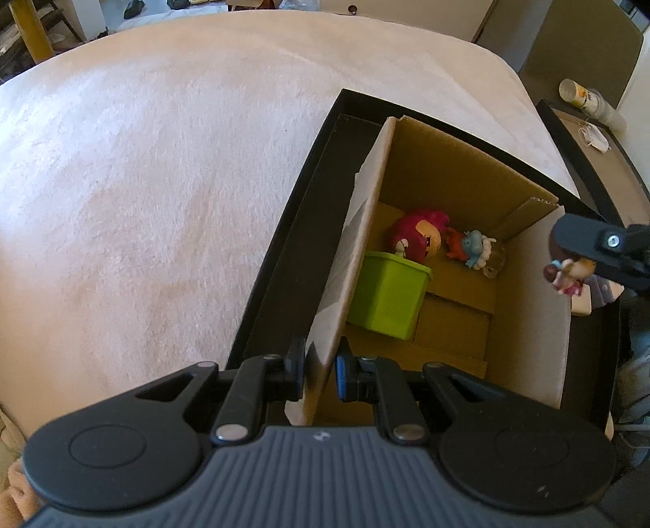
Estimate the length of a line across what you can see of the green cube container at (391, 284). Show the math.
Real span ≈ 4.6 cm
Opposite edges: (378, 332), (400, 256)
Span in the image = √((400 − 378)² + (332 − 256)²) = 79 px
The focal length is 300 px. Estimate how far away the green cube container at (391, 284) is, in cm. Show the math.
Distance = focal length × real span ÷ span in the image = 300 × 4.6 ÷ 79 = 17.5 cm
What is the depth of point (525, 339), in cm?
17.4
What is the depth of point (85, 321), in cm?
18.6
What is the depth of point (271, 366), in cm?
9.9
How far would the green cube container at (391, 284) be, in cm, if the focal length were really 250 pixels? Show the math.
Distance = focal length × real span ÷ span in the image = 250 × 4.6 ÷ 79 = 14.6 cm
